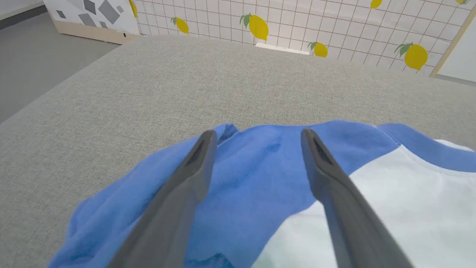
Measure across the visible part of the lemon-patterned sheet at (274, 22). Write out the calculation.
True size ≈ 122.9 cm
Edges: (138, 22), (463, 22)
Size in pixels = 463 - 138 = 325 px
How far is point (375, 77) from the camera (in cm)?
31.7
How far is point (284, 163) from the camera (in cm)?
17.7
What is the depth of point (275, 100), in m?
0.25
